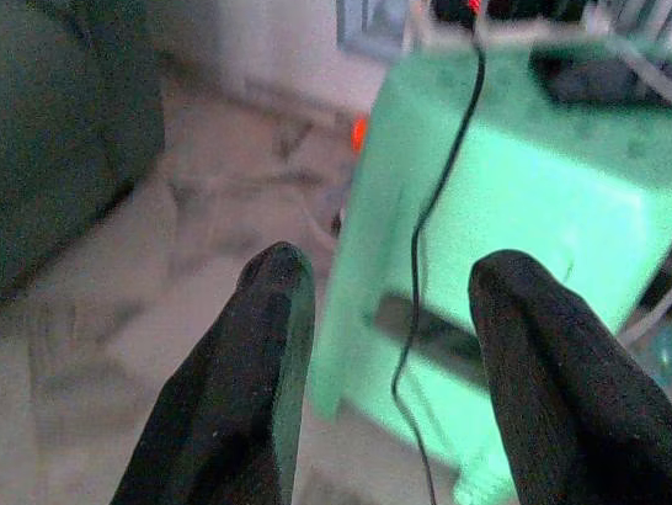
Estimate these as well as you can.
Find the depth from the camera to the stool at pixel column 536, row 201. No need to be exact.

39 centimeters

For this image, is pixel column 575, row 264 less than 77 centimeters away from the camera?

yes

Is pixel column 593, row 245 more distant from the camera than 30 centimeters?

yes

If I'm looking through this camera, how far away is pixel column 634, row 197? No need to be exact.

34 centimeters

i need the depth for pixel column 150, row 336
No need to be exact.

95 centimeters

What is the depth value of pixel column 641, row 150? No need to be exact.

37 centimeters

